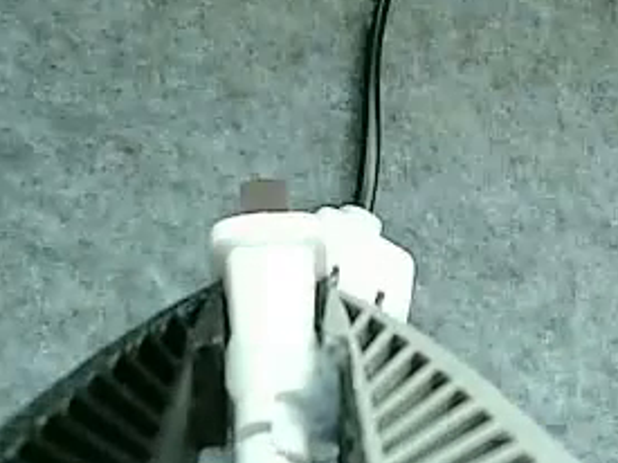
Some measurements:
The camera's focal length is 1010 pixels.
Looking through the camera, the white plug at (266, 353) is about 0.122 m away.
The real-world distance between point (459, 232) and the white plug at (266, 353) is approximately 0.152 m.
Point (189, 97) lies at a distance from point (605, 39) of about 0.143 m.
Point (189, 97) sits 0.242 m from the camera.
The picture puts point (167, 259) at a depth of 0.227 m.
